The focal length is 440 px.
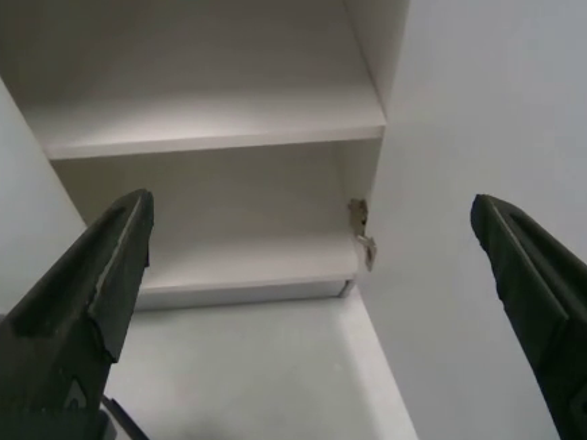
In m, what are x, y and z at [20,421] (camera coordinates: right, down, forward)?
(-0.038, 0.028, 0.061)

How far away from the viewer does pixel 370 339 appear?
73.6 centimetres

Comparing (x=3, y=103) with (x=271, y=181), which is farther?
(x=271, y=181)

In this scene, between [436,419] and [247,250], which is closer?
[436,419]

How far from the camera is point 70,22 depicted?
619mm

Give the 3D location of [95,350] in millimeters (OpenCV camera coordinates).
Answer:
(-41, 27, 89)

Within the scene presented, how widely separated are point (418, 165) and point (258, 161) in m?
0.437

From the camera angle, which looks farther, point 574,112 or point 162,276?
point 162,276

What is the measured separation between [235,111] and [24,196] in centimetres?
26.0

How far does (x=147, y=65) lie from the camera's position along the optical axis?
1.860 ft

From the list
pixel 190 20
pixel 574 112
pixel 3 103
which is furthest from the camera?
pixel 190 20

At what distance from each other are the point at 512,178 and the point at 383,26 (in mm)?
265

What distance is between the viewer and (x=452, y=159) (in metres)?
0.365

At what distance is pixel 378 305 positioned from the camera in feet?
2.080

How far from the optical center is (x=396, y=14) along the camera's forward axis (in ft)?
1.414

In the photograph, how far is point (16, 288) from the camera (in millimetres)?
647

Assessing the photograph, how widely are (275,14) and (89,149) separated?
34.6cm

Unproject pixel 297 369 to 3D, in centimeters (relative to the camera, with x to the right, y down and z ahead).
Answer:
(0.6, 24.2, 71.4)

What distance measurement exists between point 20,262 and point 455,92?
1.915 ft

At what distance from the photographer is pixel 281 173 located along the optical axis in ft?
2.641

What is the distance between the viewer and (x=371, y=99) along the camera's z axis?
0.523 metres

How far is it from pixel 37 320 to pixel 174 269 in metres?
0.633

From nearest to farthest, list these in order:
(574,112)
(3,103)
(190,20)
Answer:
1. (574,112)
2. (3,103)
3. (190,20)
